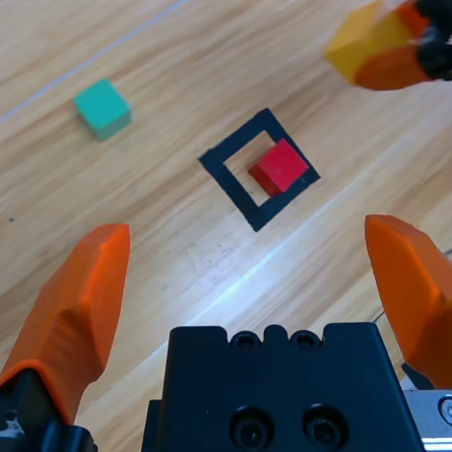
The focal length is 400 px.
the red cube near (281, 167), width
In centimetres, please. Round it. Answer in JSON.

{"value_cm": 5}

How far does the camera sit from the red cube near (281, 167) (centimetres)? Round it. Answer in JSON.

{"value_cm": 41}

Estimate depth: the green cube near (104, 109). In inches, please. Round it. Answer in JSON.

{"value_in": 15}

